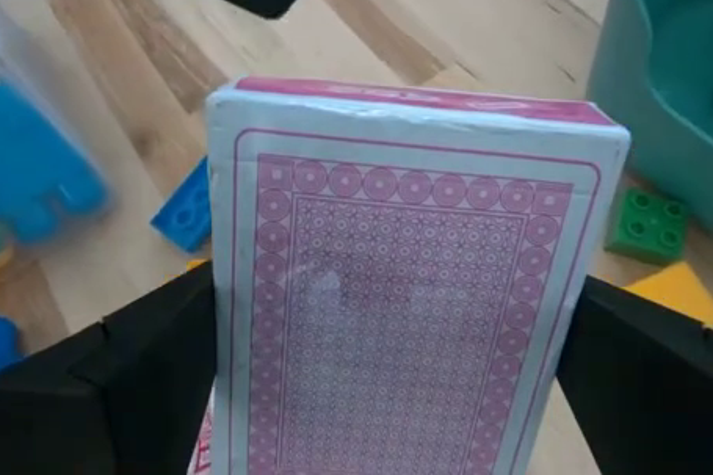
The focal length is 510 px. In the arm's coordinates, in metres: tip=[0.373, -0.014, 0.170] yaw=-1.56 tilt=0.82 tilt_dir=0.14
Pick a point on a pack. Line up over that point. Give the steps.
Pack: pixel (408, 287)
Where the gripper would land: (386, 281)
Gap right in the picture ≈ 0.005 m
Gap up in the picture ≈ -0.007 m
Picture right, in the arm's axes = (cos(yaw), sin(yaw)) = (cos(-1.56), sin(-1.56)) = (0.011, -1.000)
Picture up, in the arm's axes = (-sin(yaw), cos(yaw)) = (1.000, 0.011)
Move = gap right × picture right + gap up × picture up = 0.005 × (0.011, -1.000) + (-0.007) × (1.000, 0.011) = (-0.007, -0.005) m
New position = tip + move = (0.373, -0.014) + (-0.007, -0.005) = (0.366, -0.019) m
Distance to move = √((-0.007)² + (-0.005)²) = 0.009 m
Lined up already (within 0.02 m)? 0.009 < 0.02, so yes
